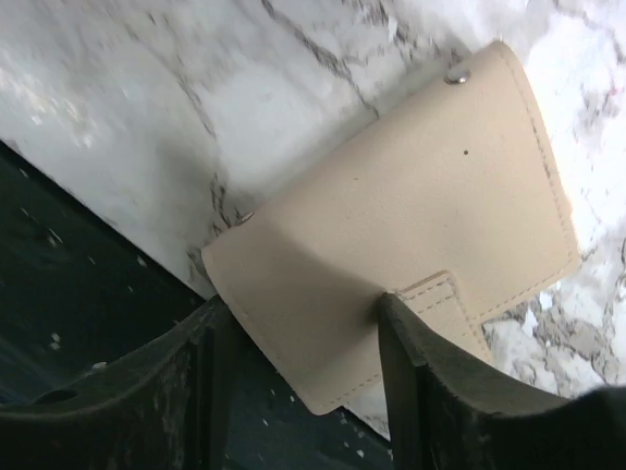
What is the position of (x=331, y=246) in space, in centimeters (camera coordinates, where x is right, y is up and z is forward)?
(0.6, -0.4, 14.4)

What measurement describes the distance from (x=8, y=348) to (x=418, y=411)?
0.126 metres

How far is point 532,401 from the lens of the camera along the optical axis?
2.64 inches

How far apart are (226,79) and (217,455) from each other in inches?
3.92

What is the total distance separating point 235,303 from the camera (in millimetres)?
148

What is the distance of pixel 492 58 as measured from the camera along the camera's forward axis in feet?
0.446

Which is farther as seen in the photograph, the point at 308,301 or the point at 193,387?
the point at 308,301

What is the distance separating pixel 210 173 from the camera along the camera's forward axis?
14.0 centimetres

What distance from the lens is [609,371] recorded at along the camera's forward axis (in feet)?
0.672

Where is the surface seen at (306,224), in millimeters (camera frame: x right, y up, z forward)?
(-2, 3, 142)

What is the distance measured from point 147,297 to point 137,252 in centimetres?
1.5

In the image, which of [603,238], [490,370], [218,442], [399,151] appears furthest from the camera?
[603,238]

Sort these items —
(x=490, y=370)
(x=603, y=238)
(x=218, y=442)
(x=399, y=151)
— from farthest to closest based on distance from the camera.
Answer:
1. (x=603, y=238)
2. (x=399, y=151)
3. (x=218, y=442)
4. (x=490, y=370)

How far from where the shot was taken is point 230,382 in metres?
0.134

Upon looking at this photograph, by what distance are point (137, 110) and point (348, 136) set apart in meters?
0.061

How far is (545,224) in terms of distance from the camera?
0.153 meters

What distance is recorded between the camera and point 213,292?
151 millimetres

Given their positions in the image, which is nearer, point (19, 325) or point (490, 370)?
point (490, 370)

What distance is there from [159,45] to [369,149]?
64mm

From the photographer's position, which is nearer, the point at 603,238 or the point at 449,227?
the point at 449,227

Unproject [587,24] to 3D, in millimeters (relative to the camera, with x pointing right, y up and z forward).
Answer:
(91, 69, 154)

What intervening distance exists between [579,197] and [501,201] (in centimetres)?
4.8

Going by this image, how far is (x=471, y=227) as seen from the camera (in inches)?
5.86
